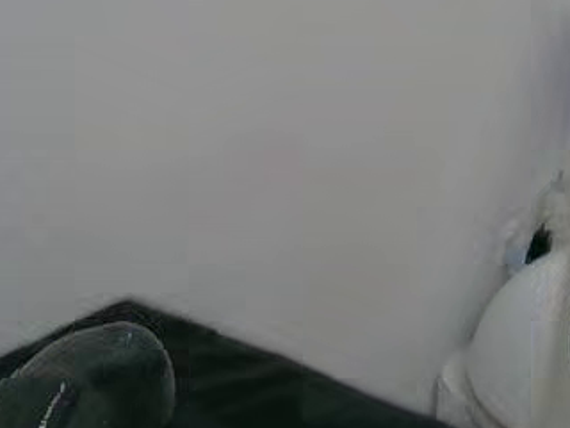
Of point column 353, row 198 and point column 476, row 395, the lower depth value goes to point column 353, row 198.
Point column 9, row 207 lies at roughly 21.6 in from the camera.
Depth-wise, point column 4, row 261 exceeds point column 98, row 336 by 18.2 in.
